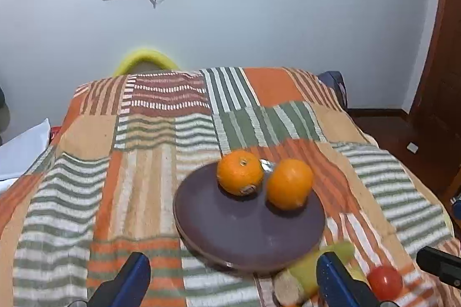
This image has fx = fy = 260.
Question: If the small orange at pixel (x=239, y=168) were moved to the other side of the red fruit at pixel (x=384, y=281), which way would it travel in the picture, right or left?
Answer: right

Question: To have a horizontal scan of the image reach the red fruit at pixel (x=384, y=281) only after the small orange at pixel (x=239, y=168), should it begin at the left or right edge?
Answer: left

